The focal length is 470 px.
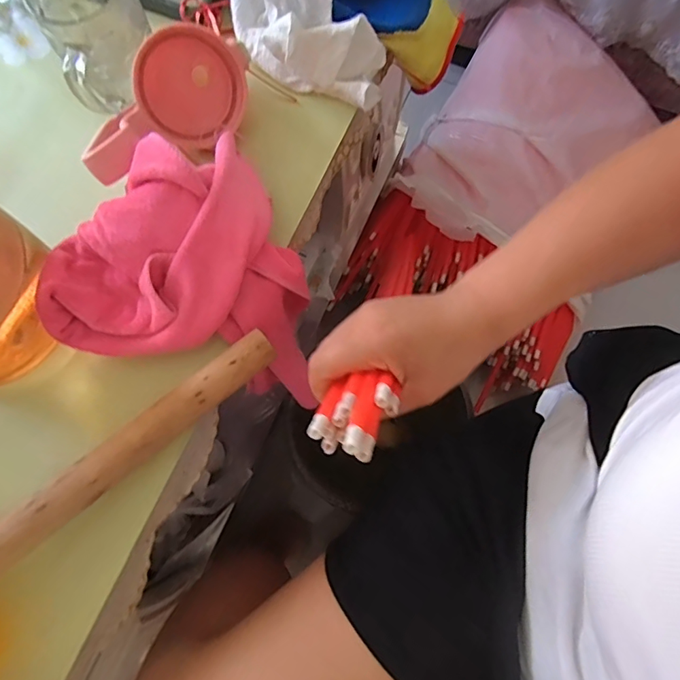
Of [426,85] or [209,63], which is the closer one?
[209,63]

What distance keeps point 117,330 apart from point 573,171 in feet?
2.374

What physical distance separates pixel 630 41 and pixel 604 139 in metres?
0.204

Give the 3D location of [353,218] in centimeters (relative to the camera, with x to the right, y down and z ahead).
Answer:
(2.5, -21.9, 85.6)

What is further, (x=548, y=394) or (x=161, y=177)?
(x=548, y=394)

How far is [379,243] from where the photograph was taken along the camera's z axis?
0.778 meters

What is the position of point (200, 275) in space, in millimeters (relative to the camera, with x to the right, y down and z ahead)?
(-97, -45, 330)

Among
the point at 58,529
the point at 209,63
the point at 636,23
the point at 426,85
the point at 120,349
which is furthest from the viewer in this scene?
the point at 636,23

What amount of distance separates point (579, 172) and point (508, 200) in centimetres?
14.2

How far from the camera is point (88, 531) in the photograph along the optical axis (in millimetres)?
309

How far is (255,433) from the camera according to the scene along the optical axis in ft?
2.329

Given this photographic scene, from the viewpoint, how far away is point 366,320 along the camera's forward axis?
11.64 inches

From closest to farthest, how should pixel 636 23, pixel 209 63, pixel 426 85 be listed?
pixel 209 63 < pixel 426 85 < pixel 636 23

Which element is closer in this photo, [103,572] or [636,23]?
[103,572]

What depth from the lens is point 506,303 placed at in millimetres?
313

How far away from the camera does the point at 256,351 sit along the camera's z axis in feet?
1.117

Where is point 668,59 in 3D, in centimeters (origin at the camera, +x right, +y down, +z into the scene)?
(56.9, -48.6, 82.0)

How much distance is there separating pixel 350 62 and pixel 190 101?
0.471ft

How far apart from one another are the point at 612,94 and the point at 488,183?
1.011 ft

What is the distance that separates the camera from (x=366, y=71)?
0.416 meters

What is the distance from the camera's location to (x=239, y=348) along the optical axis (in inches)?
13.37

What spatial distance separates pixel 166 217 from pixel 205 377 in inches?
4.40

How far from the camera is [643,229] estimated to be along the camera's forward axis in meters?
0.309
